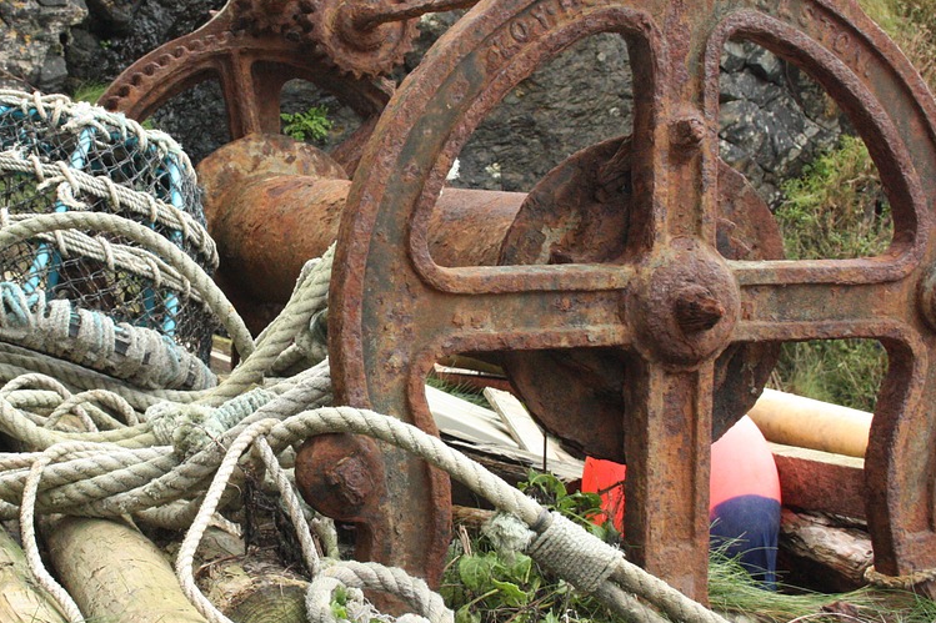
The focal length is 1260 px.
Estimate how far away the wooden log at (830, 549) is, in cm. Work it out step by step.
Endpoints: (779, 549), (872, 550)
Actual size: about 17.0 cm
Size in the image = sqrt((872 - 779)^2 + (550 - 549)^2) = 93 px
Distance from the camera = focal length * actual size / size in the image = 1260 * 17.0 / 93 = 230.3 cm
